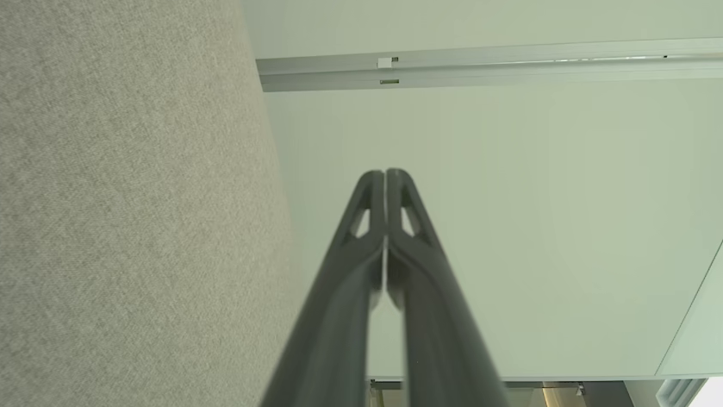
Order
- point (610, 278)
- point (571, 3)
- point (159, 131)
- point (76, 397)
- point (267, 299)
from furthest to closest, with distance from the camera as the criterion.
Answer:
1. point (610, 278)
2. point (571, 3)
3. point (267, 299)
4. point (159, 131)
5. point (76, 397)

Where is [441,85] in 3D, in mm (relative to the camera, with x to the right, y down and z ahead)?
(144, -212, 728)

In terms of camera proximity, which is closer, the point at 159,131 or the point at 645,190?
the point at 159,131

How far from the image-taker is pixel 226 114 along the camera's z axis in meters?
0.322

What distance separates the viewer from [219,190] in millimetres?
313

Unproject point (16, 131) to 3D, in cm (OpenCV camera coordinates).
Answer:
(-13.2, -2.7, 15.6)

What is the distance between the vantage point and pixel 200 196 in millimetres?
288

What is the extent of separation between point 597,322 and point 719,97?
60.4 centimetres

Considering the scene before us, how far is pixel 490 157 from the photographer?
0.809 meters

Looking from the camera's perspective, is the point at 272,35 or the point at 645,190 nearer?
the point at 272,35

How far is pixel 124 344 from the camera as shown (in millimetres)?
220

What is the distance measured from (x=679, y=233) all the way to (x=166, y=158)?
0.997m

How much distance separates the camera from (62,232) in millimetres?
179

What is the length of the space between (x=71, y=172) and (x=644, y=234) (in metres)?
1.004

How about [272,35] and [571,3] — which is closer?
[571,3]

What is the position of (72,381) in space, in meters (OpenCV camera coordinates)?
(-0.127, 0.078, 0.190)

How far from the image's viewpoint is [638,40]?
636mm

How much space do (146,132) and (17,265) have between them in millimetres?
93

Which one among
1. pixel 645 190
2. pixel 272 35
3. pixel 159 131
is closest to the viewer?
pixel 159 131

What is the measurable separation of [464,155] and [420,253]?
2.528ft

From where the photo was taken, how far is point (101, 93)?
195mm

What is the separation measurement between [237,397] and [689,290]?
104.8cm

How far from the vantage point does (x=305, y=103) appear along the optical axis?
0.795 metres
